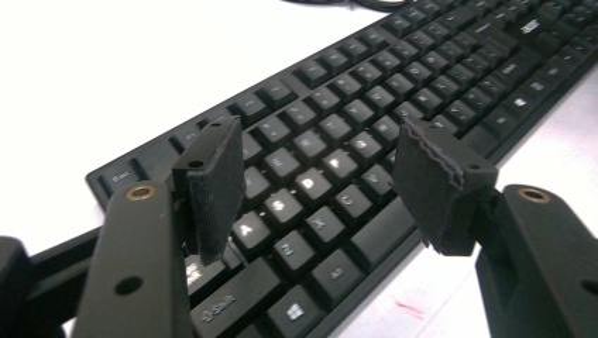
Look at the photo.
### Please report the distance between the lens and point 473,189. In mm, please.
78 mm.

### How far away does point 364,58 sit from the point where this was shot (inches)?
8.1 in.

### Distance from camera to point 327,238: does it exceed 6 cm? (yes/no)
Yes.

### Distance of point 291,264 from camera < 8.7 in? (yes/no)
Yes.

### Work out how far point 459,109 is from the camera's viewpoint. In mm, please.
184 mm.

